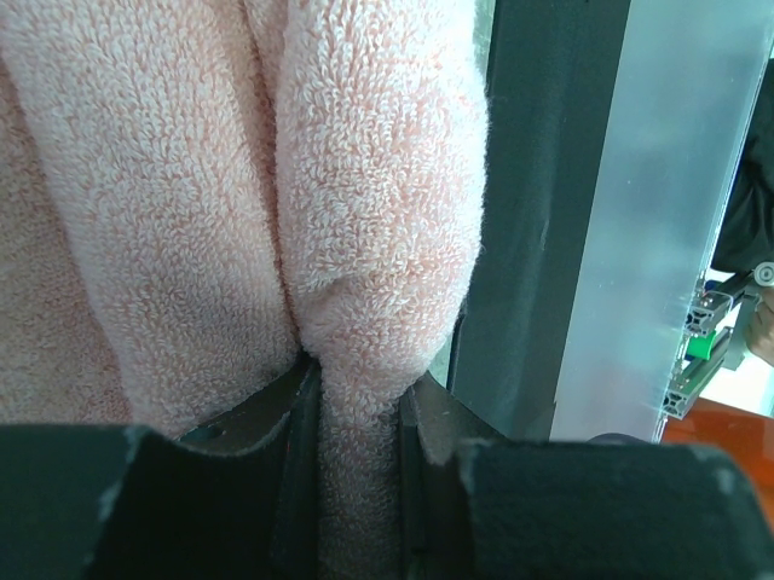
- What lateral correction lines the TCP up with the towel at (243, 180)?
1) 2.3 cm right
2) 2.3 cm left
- 2
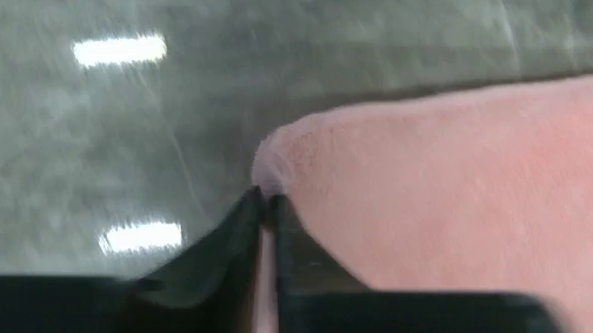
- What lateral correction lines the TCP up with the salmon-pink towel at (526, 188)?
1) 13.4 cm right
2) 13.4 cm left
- 1
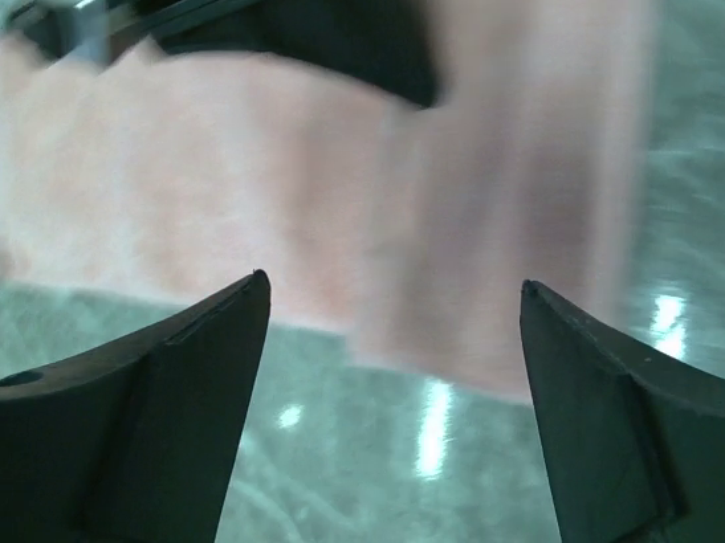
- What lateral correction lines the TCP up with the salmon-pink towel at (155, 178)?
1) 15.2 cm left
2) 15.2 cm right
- 1
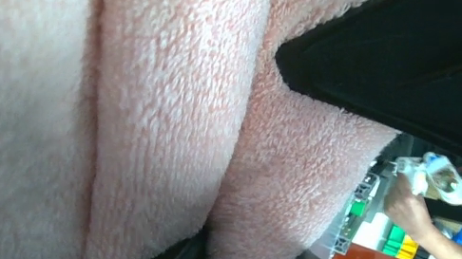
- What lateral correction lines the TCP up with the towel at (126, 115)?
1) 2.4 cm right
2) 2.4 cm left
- 2
